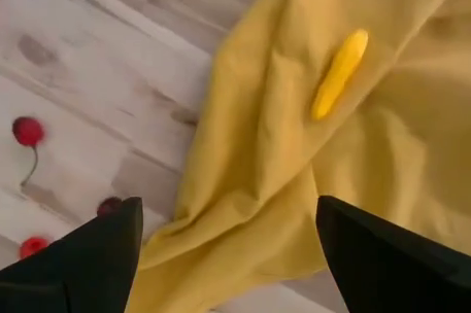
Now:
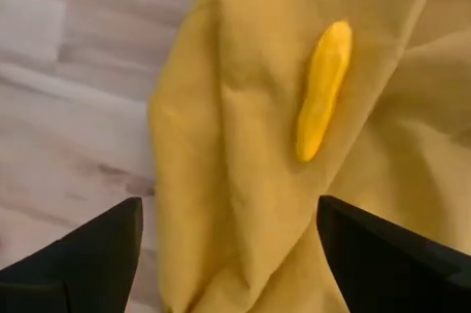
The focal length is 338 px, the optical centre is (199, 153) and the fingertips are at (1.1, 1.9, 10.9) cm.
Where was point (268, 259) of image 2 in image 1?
[274, 184]
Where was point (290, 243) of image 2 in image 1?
[291, 175]
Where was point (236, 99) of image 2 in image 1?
[281, 63]
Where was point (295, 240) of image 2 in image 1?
[295, 174]
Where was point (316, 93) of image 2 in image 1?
[336, 72]
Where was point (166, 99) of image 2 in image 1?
[231, 51]
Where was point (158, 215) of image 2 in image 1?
[198, 137]
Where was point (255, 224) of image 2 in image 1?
[272, 154]
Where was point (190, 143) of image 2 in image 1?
[239, 86]
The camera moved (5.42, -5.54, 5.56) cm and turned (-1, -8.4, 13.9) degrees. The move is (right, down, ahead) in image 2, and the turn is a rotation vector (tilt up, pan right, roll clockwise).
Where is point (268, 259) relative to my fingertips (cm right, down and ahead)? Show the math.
Match in image 1: (274, 184)
Lens distortion: small
Corrected for the turn = (274, 184) rotated by (1, 8.4, -13.9) degrees = (332, 153)
Disparity in y = 153 - 259 = -106 px
Pixels from centre = 153 - 153 = 0 px
Depth = (focal length · move down - pixels from centre · move ahead) / disparity = (338 · (-5.54) - 0 · 5.56) / (-106) = (-1872.52 - 0) / (-106) = -1872.52 / (-106) = 17.7 cm
Right of the camera = (x - centre x) · depth / focal length = (268 - 199) · 17.7 / 338 = 3.6 cm
Down from the camera = (y - centre y) · depth / focal length = (259 - 153) · 17.7 / 338 = 5.6 cm
From the fingertips = (right, down, depth) - fingertips = (3.6, 5.6, 17.7) - (1.1, 1.9, 10.9) = (2.5, 3.7, 6.8) cm
Would the fingertips close on that exact spot? no
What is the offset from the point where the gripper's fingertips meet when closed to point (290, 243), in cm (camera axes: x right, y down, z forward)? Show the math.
Match in image 1: (291, 175)
Lens distortion: small
Corrected for the turn = (291, 175) rotated by (1, 8.4, -13.9) degrees = (348, 140)
Disparity in y = 140 - 243 = -103 px
Pixels from centre = 140 - 153 = -13 px
Depth = (focal length · move down - pixels from centre · move ahead) / disparity = (338 · (-5.54) - (-13) · 5.56) / (-103) = (-1872.52 - (-72.28)) / (-103) = -1800.24 / (-103) = 17.5 cm
Right of the camera = (x - centre x) · depth / focal length = (290 - 199) · 17.5 / 338 = 4.7 cm
Down from the camera = (y - centre y) · depth / focal length = (243 - 153) · 17.5 / 338 = 4.7 cm
From the fingertips = (right, down, depth) - fingertips = (4.7, 4.7, 17.5) - (1.1, 1.9, 10.9) = (3.6, 2.8, 6.6) cm
Would the fingertips close on that exact spot? no
